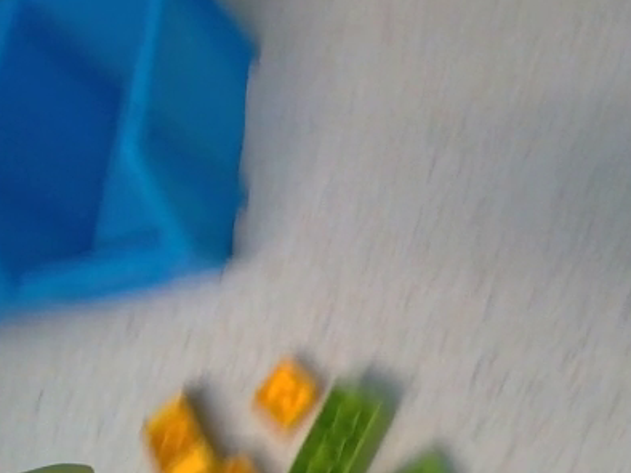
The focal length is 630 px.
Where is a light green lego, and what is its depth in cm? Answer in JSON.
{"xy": [354, 419], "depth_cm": 33.3}
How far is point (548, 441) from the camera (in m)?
0.31
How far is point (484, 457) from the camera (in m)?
0.32
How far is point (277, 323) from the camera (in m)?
0.39
